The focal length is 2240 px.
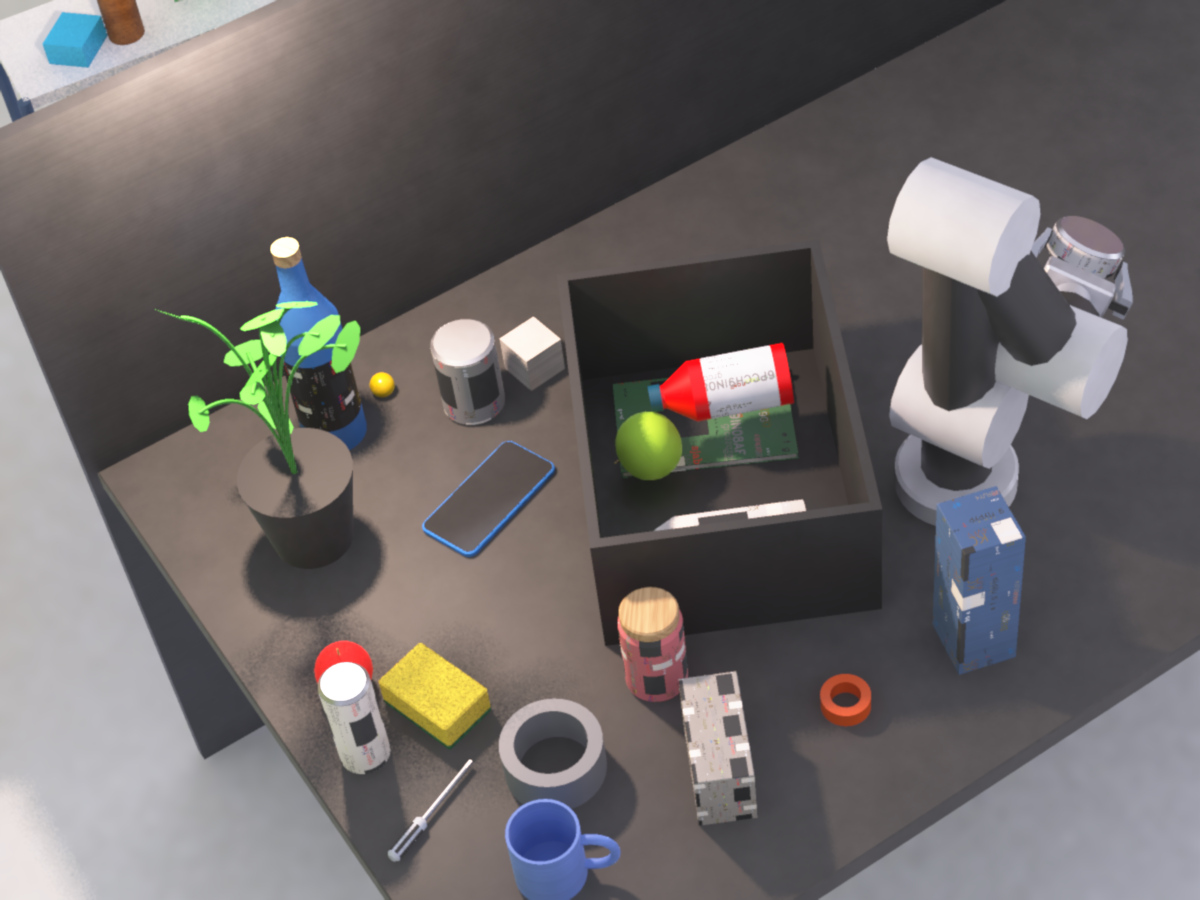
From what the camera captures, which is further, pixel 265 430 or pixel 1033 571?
pixel 265 430

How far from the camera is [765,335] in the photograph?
2.631 m

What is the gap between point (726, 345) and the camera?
2.637 metres

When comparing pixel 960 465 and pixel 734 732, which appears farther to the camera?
pixel 960 465

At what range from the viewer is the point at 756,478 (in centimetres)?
253.4

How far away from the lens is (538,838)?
2.240 metres

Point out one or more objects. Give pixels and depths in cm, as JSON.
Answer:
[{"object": "box", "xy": [718, 748], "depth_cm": 221.2}]

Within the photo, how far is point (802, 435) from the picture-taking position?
2569 millimetres

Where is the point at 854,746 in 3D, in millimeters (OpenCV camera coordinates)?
(261, 304, 2293)

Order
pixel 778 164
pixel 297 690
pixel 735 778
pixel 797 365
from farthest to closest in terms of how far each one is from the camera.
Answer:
pixel 778 164 > pixel 797 365 > pixel 297 690 > pixel 735 778

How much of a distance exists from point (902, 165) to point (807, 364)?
1.201 feet

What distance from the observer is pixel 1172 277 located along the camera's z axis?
8.801 feet

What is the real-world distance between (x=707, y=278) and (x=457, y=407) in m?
0.328

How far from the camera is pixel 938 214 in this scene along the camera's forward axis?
2158mm

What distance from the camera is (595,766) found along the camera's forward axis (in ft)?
7.401

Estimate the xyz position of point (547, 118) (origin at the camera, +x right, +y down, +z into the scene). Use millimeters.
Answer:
(-64, -401, 2708)

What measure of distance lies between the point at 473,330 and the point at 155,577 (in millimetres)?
566

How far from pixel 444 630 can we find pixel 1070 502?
705 mm
